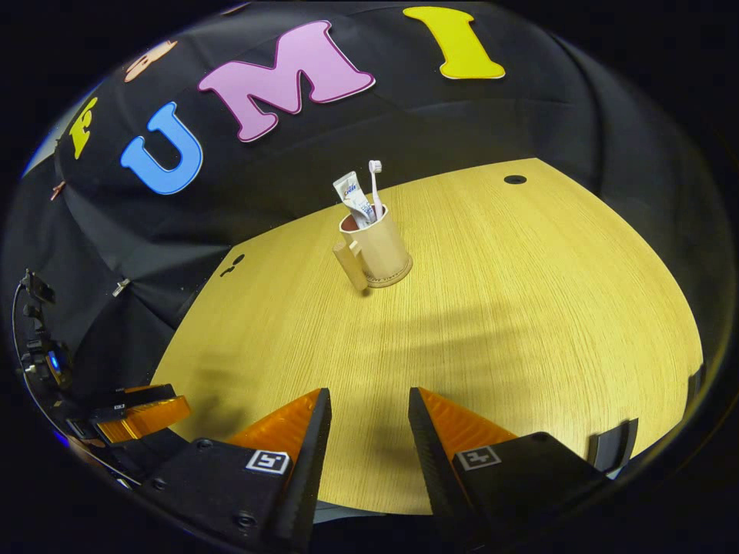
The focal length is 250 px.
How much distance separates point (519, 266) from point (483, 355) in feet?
0.50

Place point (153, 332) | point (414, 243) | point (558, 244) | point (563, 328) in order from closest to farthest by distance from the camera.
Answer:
point (563, 328) < point (558, 244) < point (414, 243) < point (153, 332)

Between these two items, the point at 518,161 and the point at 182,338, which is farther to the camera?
the point at 182,338

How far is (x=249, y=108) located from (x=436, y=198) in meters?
0.51

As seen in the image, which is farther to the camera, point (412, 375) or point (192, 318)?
point (192, 318)

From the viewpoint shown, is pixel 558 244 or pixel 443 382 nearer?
pixel 443 382

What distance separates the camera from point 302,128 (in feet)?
1.56

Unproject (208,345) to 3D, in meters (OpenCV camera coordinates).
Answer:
(-0.376, 0.182, 0.470)

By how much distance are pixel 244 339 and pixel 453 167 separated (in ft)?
2.24

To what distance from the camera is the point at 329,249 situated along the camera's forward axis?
534 millimetres

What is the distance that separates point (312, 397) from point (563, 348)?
247 millimetres

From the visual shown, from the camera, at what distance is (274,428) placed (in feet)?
0.31

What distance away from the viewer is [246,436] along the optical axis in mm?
83

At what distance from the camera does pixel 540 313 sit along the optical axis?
0.23m

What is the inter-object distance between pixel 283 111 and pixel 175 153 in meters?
0.34

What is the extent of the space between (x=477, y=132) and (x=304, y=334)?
0.65 meters

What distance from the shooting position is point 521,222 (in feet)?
1.16

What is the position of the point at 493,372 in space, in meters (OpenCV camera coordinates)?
(0.129, 0.110, 0.214)

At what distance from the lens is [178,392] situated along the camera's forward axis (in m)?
0.39

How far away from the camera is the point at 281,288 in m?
0.50

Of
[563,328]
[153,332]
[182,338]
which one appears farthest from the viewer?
[153,332]

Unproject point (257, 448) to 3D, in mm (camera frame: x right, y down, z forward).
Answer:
(-48, 85, 74)

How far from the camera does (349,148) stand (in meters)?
0.54
